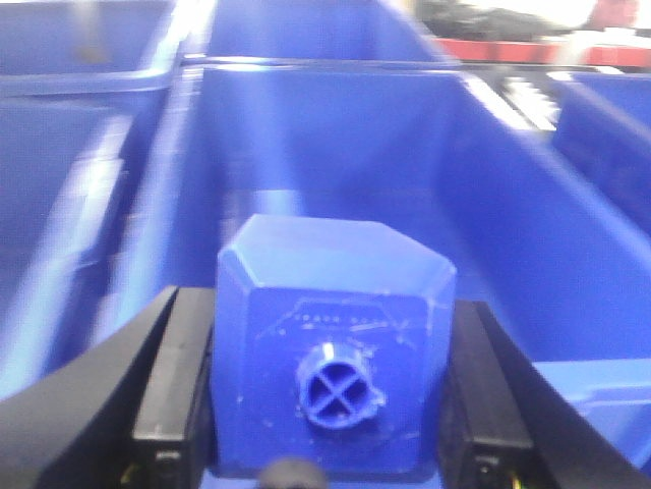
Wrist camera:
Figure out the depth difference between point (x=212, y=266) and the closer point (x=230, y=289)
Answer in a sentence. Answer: It's 43.7 cm farther away.
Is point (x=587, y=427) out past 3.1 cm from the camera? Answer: yes
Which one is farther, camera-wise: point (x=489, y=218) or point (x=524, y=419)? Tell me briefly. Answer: Probably point (x=489, y=218).
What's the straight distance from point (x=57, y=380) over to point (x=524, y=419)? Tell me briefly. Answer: roughly 7.2 cm
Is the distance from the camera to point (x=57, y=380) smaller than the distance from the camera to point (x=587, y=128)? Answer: yes
